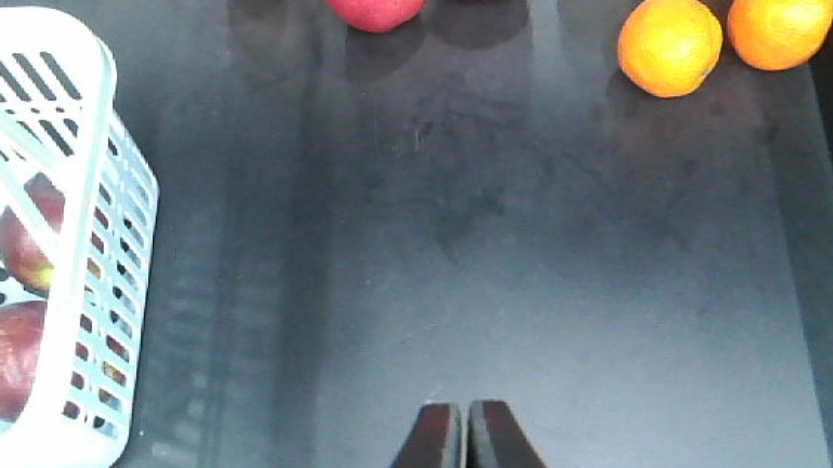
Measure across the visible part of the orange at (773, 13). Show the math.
Real size ≈ 6.9 cm
Edges: (734, 0), (827, 31)
Size in pixels = sqrt((827 - 734)^2 + (31 - 0)^2) = 98 px
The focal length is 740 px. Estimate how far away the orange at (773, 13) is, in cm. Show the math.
Depth = focal length * real size / size in pixels = 740 * 6.9 / 98 = 52.1 cm
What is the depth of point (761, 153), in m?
0.555
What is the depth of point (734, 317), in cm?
50.8
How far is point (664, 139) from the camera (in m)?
0.563
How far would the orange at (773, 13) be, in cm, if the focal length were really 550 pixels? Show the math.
Depth = focal length * real size / size in pixels = 550 * 6.9 / 98 = 38.7 cm
